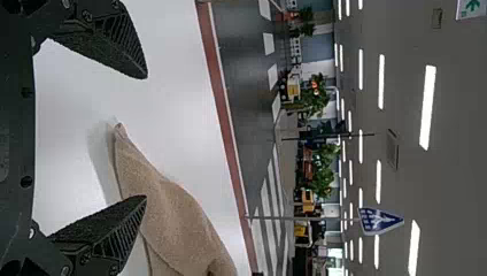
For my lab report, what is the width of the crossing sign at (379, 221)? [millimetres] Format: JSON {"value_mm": 480}
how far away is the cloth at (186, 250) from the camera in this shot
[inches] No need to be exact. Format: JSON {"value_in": 13}
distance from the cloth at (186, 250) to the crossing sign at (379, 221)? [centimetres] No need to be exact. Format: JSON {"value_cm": 334}
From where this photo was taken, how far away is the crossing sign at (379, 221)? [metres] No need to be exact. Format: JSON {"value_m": 3.03}
